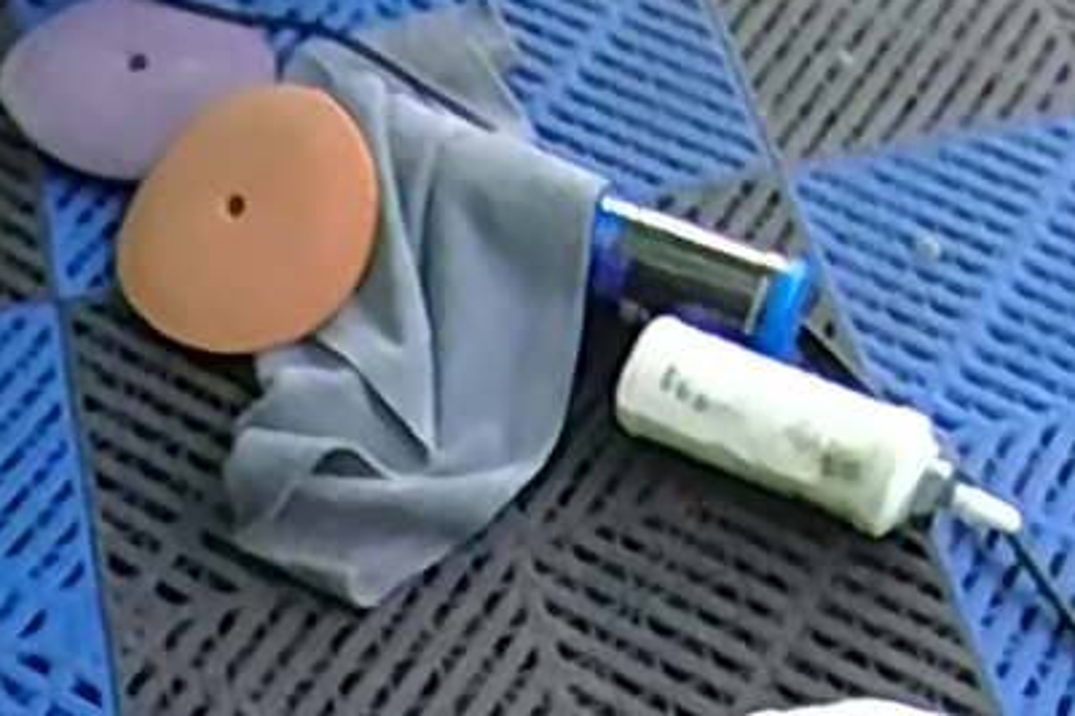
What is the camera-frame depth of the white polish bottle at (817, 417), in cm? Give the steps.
Edges: (626, 357), (1023, 527)
Real size parallel to the image plane ≈ 21.4 cm
Apparent size = √((1023 - 626)² + (527 - 357)²) = 432 px
Focal length ≈ 1720 px
Depth = focal length · real size / apparent size = 1720 · 21.4 / 432 = 85.2 cm
